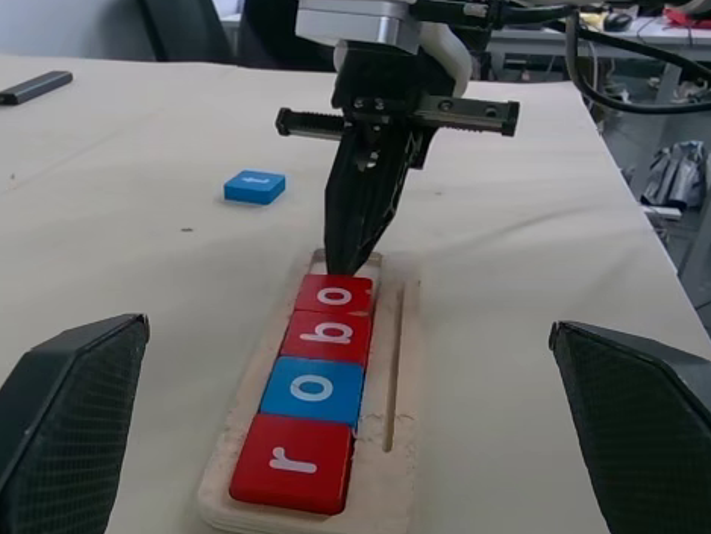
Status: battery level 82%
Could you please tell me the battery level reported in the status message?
The battery level is 82%.
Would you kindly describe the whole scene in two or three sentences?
A black robot gripper reaches down towards a row of red and blue lettered tiles in a wooden tray on a pale tabletop. A separate blue tile lies on the table nearby, and two dark gripper fingers frame the lower corners of the view. Cables and a cluttered work area can be seen in the background.
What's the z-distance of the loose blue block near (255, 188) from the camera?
40.4 cm
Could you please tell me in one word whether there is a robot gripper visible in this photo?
Yes
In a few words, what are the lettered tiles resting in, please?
A light wooden tray
